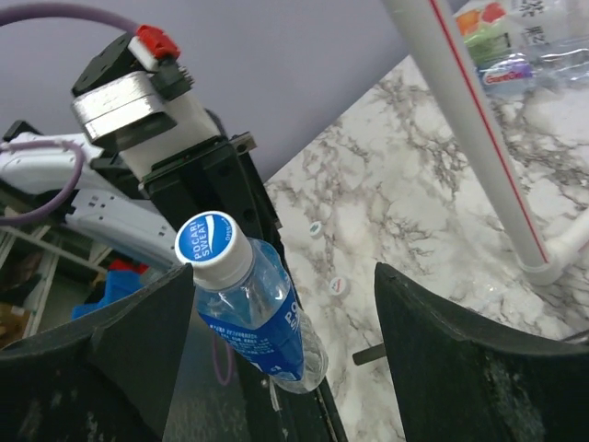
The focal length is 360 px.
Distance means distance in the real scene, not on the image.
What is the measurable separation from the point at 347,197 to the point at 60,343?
1.963ft

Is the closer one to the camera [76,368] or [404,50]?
[76,368]

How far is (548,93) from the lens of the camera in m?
0.496

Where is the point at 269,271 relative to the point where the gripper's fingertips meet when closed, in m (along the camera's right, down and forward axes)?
(-0.008, 0.005, 0.035)

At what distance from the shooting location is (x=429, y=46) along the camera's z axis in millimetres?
176

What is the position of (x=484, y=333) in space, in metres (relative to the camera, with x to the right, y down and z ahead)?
(0.039, 0.023, 0.074)

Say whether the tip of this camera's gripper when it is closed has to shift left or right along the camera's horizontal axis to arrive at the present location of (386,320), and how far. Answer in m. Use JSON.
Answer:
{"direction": "right", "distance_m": 0.037}

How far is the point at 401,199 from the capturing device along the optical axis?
0.568m

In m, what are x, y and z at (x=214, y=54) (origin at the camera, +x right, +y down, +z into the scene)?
(-0.157, -0.321, 0.683)

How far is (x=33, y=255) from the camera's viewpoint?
2.577m

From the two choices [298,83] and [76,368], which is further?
[298,83]

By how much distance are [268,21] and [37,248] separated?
2701 millimetres

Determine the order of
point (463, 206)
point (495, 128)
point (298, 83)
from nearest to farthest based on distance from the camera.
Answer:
point (495, 128)
point (463, 206)
point (298, 83)

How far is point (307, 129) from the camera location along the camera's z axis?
2.727ft

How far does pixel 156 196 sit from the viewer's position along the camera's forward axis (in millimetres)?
215

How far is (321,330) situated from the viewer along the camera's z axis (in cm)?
54.0

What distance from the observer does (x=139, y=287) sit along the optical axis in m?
0.931

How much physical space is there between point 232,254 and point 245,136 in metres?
0.105

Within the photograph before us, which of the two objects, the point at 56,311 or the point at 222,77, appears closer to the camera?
the point at 222,77

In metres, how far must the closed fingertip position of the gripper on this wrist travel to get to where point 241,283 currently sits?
0.030

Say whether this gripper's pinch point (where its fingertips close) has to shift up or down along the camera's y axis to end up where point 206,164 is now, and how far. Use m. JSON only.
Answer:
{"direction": "up", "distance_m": 0.055}

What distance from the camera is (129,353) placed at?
9.1 cm

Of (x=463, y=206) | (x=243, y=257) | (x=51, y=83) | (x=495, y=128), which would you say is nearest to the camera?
(x=243, y=257)

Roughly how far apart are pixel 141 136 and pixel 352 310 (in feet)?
1.318

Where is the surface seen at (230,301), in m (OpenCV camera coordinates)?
(-0.032, 0.038, 0.174)

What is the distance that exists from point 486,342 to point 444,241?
17.72 inches

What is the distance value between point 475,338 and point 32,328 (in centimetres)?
255.4
